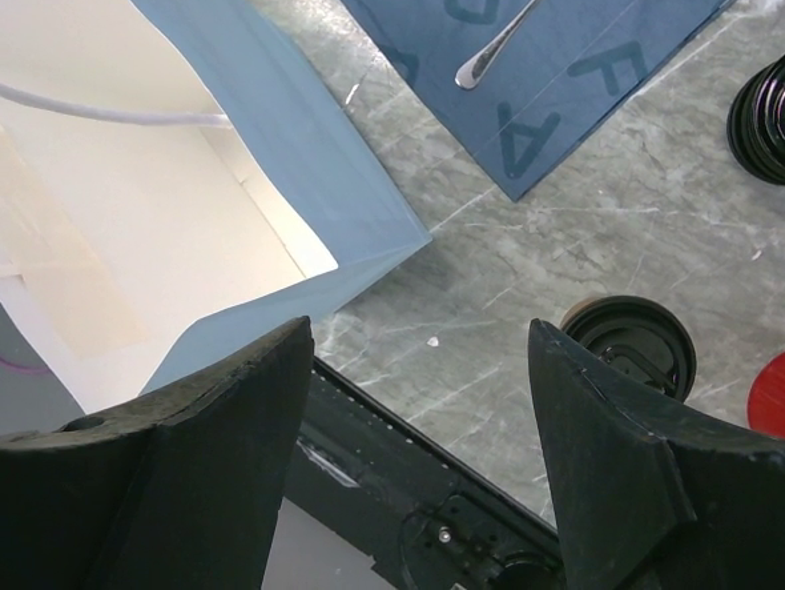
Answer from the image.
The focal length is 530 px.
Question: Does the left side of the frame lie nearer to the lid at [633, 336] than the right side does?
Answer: no

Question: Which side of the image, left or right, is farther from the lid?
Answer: left

